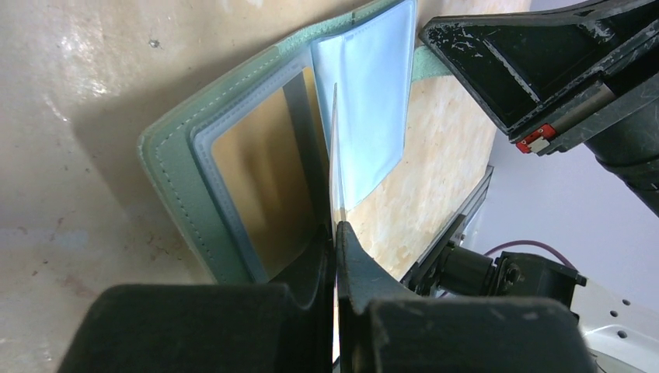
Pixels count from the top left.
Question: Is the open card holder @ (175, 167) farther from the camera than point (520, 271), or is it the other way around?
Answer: Point (520, 271)

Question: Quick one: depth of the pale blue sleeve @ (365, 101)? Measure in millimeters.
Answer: Approximately 160mm

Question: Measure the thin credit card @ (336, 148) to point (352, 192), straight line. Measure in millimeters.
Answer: Approximately 42mm

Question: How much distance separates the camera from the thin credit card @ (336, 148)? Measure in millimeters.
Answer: Approximately 146mm

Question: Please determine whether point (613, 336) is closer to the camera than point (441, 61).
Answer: No

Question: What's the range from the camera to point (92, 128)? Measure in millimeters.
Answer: Approximately 78mm

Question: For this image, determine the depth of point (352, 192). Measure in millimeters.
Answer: Approximately 182mm

